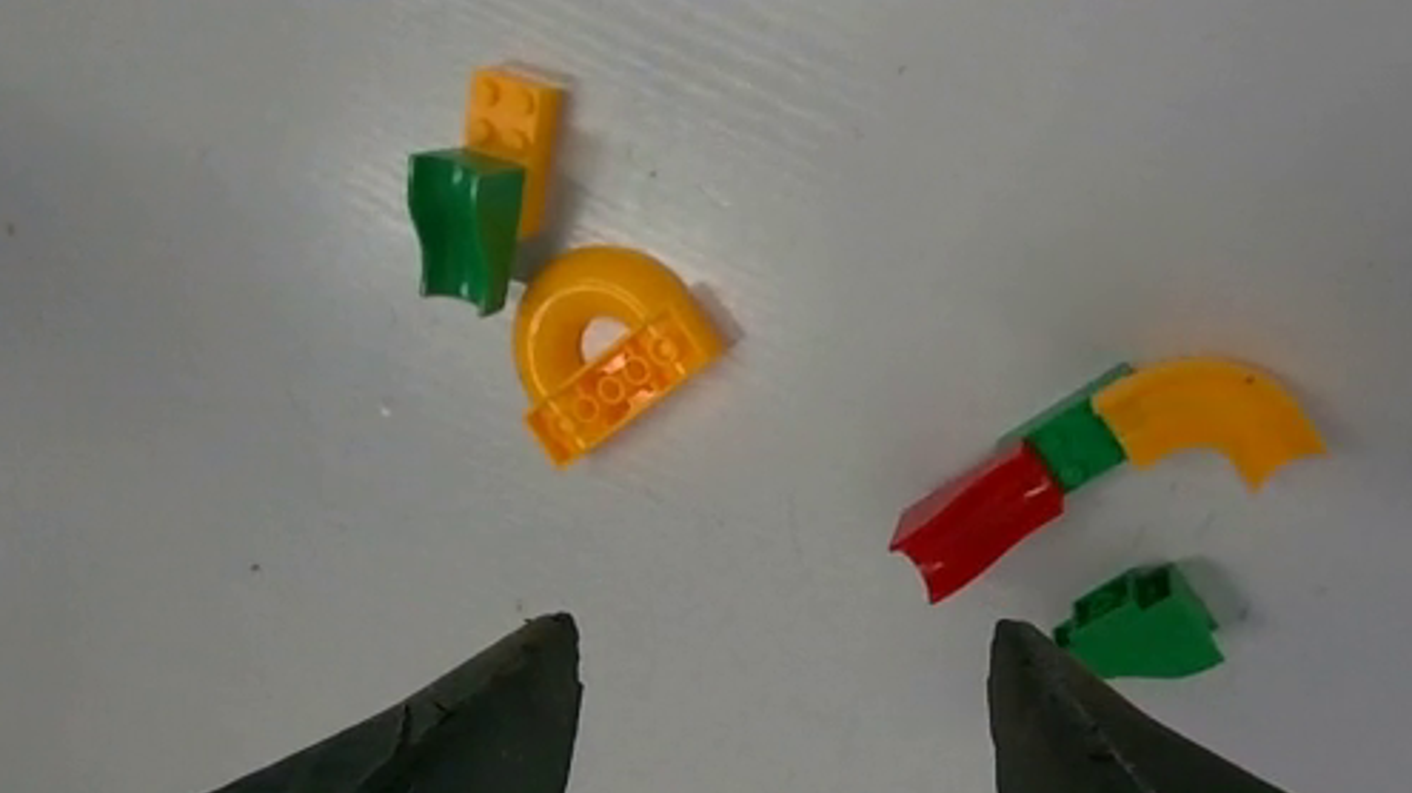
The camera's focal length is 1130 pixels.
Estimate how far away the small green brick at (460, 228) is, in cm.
24.2
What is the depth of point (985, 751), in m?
0.274
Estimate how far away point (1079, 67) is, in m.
0.210
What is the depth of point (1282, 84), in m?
0.203
